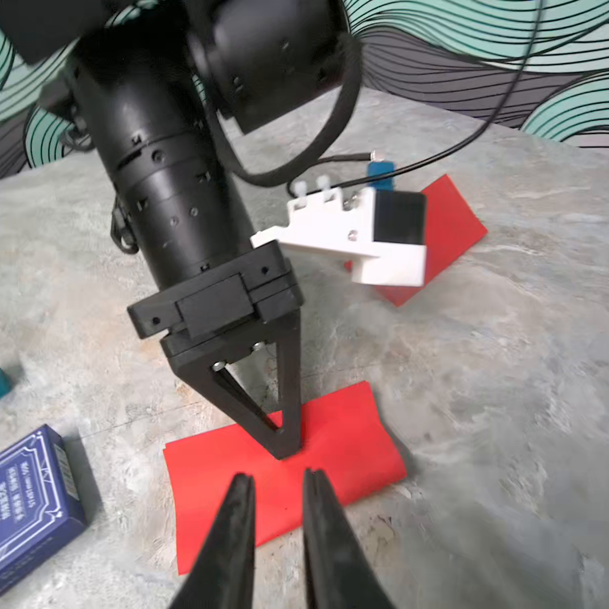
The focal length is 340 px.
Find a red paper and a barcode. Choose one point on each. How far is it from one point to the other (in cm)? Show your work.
Red paper: pixel (349, 447), depth ≈ 18.9 cm
Barcode: pixel (61, 455), depth ≈ 19.7 cm
Difference across the image ≈ 16.5 cm
Depth difference = 19.7 - 18.9 = 0.8 cm
Distance = √(difference across the image² + depth difference²) = √(16.5² + 0.8²) = 16.5 cm
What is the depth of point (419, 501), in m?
0.171
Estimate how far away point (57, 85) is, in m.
0.154
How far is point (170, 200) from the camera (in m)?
0.151
